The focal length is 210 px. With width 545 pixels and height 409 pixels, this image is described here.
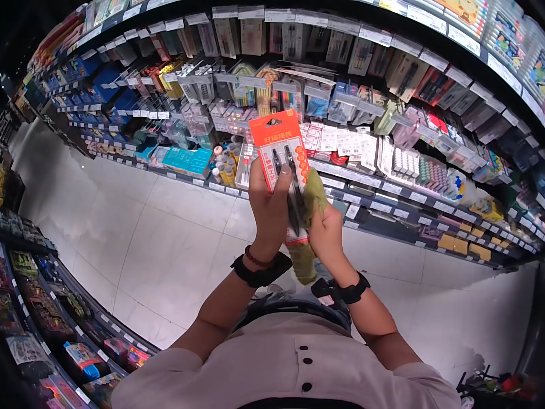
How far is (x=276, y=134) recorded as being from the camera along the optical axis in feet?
0.937

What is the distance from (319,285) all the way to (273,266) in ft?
0.320

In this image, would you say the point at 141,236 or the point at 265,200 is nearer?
the point at 265,200

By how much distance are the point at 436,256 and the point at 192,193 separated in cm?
201.5

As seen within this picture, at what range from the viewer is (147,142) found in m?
1.388

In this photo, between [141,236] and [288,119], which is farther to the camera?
[141,236]

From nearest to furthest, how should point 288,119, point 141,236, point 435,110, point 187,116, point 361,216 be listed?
point 288,119 < point 435,110 < point 187,116 < point 361,216 < point 141,236

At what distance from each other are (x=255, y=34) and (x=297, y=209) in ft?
2.143

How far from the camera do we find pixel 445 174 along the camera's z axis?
0.749 metres

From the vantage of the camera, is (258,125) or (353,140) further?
(353,140)

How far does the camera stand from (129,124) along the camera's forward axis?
118.9 cm

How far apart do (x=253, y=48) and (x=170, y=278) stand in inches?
60.53

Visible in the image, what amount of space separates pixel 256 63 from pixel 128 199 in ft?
5.364

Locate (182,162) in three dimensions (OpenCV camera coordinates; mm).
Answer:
(-641, -296, 1372)

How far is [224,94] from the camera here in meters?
0.894

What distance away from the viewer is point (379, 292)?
4.196 feet

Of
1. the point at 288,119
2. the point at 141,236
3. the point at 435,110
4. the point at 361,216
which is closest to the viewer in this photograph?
the point at 288,119

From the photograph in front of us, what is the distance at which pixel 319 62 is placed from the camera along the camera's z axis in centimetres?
70.6

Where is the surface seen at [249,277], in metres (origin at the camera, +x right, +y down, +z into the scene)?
(-0.037, 0.111, 0.307)

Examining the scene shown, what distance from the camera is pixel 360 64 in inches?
21.32

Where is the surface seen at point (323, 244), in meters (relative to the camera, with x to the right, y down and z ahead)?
(0.077, 0.060, 0.308)

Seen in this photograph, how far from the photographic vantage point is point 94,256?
1.332 metres

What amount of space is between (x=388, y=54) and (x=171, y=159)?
1.458m
